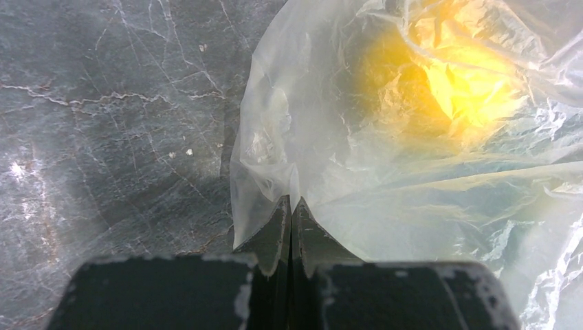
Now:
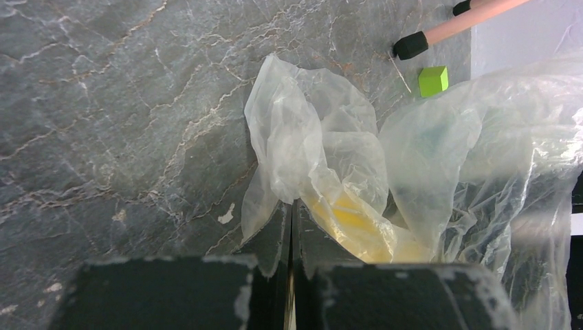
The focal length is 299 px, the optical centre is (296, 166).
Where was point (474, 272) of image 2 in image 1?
on the gripper
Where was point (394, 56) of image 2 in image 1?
out of view
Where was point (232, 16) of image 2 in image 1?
out of view
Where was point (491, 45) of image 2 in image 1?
out of view
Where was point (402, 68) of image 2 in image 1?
out of view
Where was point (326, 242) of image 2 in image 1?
on the gripper
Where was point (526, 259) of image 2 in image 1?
out of view
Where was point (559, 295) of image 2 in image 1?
out of view
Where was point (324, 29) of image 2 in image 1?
out of view
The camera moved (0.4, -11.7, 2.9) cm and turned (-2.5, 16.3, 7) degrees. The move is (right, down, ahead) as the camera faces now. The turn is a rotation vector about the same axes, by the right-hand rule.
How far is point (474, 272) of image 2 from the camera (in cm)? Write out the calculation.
Match in image 1: it moves with the camera, so can't triangulate
Estimated depth: about 3.3 cm
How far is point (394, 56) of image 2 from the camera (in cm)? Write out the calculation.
Match in image 1: out of view, so can't triangulate
Estimated depth: about 27.4 cm
